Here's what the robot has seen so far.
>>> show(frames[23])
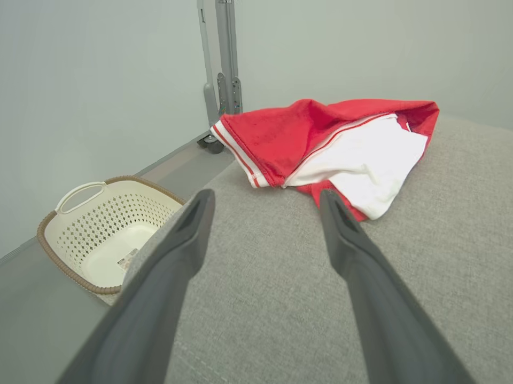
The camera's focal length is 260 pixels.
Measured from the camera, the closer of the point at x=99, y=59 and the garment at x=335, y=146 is the garment at x=335, y=146.
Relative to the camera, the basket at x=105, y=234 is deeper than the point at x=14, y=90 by 200 mm.
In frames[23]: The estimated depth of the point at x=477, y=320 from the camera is 175 mm.
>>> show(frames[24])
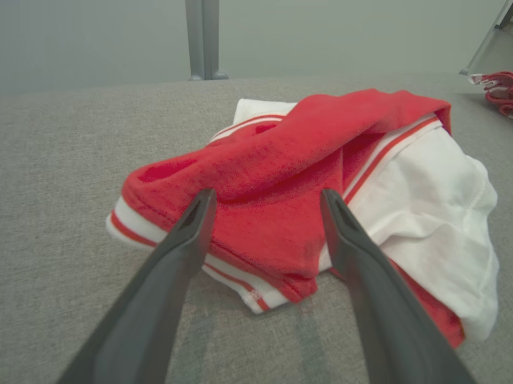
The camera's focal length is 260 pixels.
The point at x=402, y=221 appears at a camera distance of 144 mm.
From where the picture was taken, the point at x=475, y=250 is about 127 mm away.
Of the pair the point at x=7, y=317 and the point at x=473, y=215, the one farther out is the point at x=473, y=215.
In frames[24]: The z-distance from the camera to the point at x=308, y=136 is 126 mm.
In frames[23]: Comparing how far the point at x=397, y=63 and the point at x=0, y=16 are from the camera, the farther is the point at x=397, y=63.
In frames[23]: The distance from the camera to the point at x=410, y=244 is 221 mm.
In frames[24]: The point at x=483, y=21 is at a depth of 810 mm.
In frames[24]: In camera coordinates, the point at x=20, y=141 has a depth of 206 mm.
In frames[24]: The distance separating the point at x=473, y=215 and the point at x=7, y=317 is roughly 254 mm.
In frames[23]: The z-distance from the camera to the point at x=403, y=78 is 679 mm.
